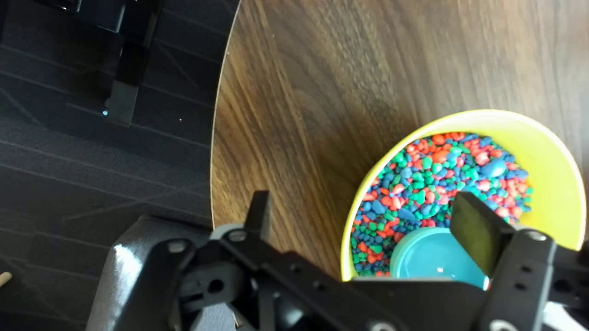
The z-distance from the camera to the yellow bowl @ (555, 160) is 0.226 meters.
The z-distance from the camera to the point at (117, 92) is 1.050 meters.
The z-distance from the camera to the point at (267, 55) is 0.234 meters.
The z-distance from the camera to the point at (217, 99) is 0.235 meters.
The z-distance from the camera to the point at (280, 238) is 0.267 meters.
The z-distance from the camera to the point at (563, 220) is 0.238 meters.
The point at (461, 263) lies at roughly 0.220 meters from the camera.
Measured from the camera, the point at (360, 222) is 0.234 meters away.
